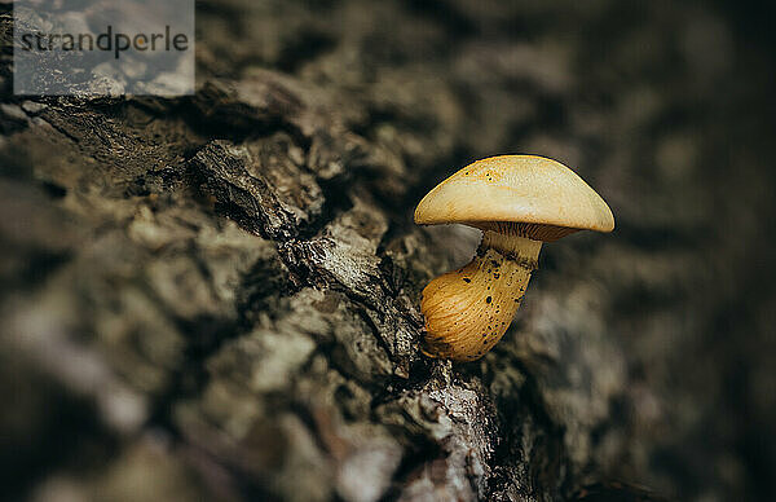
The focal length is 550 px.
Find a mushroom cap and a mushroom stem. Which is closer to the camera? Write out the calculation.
Mushroom cap: at (516, 197), depth: about 11.2 cm
Mushroom stem: at (479, 295), depth: about 13.3 cm
Comparison: 11.2 < 13.3
Answer: mushroom cap
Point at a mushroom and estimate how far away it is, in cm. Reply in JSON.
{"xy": [503, 246], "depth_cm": 13.3}
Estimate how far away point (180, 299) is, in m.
0.100
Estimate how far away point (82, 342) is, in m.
0.090
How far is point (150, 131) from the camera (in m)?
0.142
